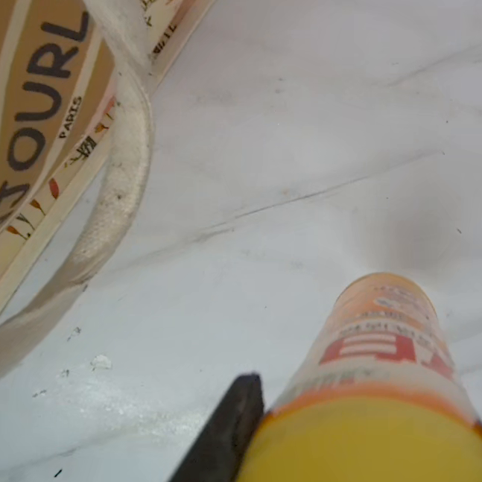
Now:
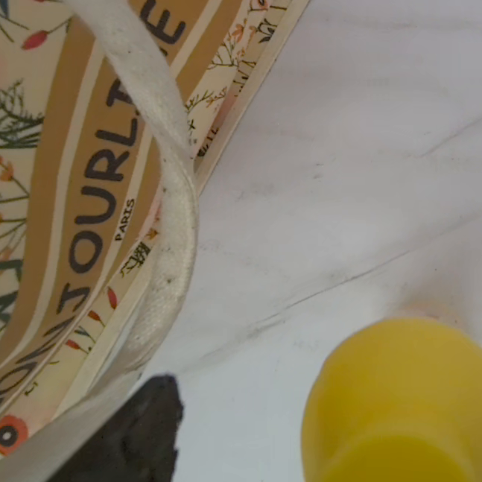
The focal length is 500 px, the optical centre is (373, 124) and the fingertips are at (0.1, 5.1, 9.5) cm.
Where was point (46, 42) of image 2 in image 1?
out of view
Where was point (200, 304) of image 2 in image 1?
[148, 207]
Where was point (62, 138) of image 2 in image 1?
[1, 31]
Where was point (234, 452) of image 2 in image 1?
[174, 342]
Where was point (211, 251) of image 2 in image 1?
[163, 154]
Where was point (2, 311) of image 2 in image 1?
out of view
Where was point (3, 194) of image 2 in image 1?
out of view
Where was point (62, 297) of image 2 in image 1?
out of view
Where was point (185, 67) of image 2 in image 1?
out of view
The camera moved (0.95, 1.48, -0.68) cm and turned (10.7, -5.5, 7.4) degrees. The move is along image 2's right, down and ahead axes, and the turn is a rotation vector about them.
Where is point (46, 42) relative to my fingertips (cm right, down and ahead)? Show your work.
Match in image 1: out of view, so can't triangulate
Depth: about 16.7 cm
Right of the camera: about -10.9 cm
Down from the camera: about -2.5 cm
Offset = (right, down, depth) - fingertips = (-10.9, -2.5, 16.7) - (0.1, 5.1, 9.5) = (-11.0, -7.6, 7.2) cm
Would the fingertips close on that exact spot? no
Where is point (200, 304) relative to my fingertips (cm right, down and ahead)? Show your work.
Match in image 1: (148, 207)
Lens distortion: small, but non-square pixels can throw off triangulation
Depth: about 32.4 cm
Right of the camera: about -11.2 cm
Down from the camera: about 10.9 cm
Offset = (right, down, depth) - fingertips = (-11.2, 10.9, 32.4) - (0.1, 5.1, 9.5) = (-11.3, 5.8, 22.9) cm
Would the fingertips close on that exact spot? no
